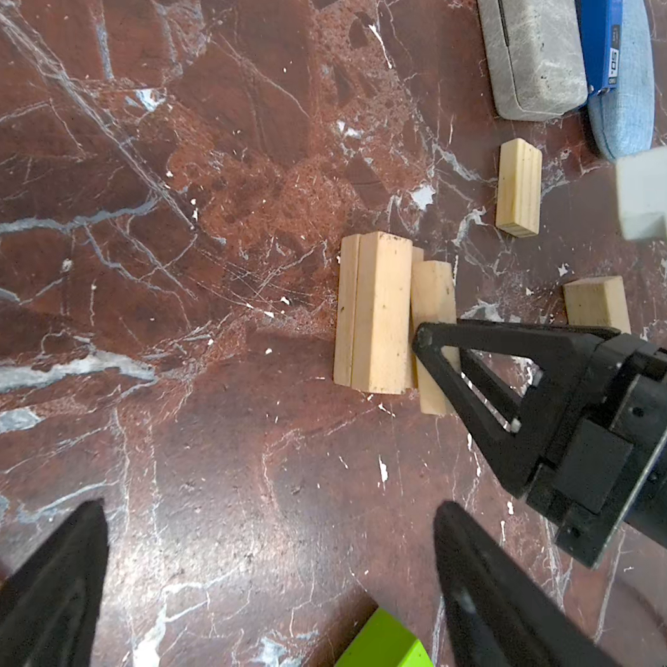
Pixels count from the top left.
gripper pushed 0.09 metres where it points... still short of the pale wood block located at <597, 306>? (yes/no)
yes

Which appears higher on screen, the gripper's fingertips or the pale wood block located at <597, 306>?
the pale wood block located at <597, 306>

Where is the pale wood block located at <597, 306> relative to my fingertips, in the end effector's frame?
right 24.6 centimetres / down 7.0 centimetres / forward 21.6 centimetres

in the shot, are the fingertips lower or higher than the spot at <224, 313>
lower

